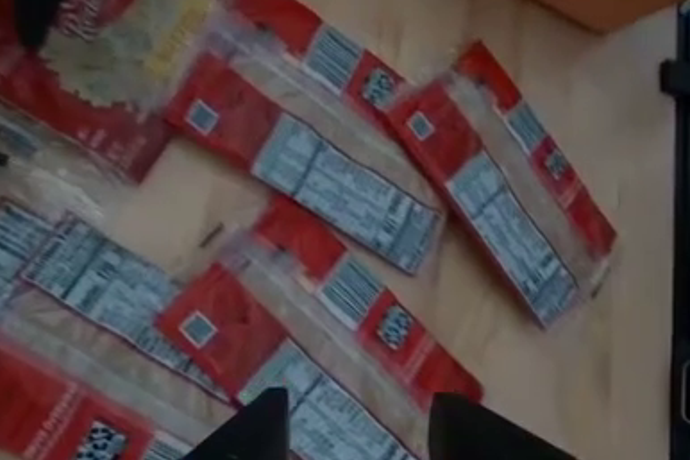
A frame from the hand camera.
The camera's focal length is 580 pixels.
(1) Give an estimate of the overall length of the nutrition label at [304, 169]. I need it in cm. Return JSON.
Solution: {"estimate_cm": 10.8}
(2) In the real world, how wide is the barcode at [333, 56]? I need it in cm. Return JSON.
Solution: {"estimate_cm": 2.7}
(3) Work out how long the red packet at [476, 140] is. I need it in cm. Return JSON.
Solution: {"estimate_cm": 16.2}
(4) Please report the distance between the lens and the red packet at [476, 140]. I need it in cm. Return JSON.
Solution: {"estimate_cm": 34.3}
